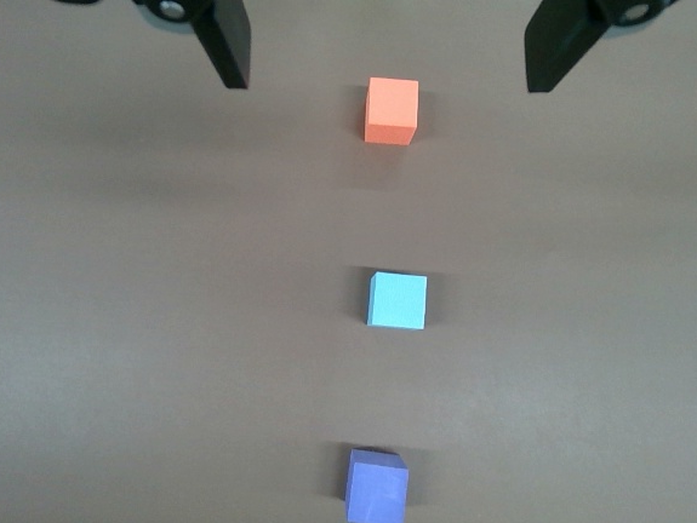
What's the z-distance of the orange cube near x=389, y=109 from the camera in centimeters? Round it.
Maybe 58 cm.
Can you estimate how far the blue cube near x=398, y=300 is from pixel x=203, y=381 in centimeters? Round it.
Estimated: 26 cm.
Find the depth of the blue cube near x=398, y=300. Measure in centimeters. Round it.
About 54 cm.
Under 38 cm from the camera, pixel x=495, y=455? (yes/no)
No
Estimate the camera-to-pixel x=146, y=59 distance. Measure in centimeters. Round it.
Somewhere near 63 cm.
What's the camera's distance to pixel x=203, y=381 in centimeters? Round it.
It's roughly 57 cm from the lens.
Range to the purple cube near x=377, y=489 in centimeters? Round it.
Estimated at 50 cm.
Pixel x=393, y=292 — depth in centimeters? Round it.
Pixel x=393, y=292 sits about 54 cm away.
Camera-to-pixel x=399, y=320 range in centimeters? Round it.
Close to 53 cm.
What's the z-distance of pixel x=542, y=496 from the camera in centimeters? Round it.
Approximately 56 cm.
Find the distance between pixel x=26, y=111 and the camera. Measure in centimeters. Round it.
Approximately 61 cm.
